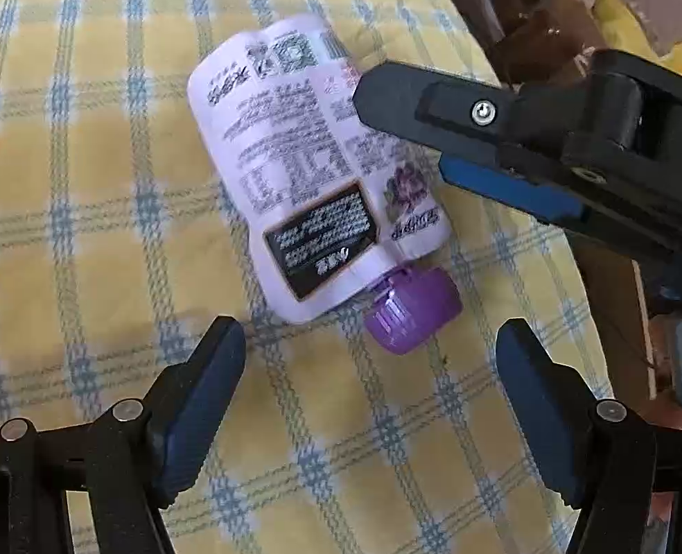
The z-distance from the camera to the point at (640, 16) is 27.7 inches.
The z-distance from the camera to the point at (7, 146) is 4.1 inches.
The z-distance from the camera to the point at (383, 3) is 7.8 inches.
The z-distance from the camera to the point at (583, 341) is 7.6 inches.
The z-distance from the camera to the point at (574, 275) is 8.0 inches.
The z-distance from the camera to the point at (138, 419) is 2.8 inches.
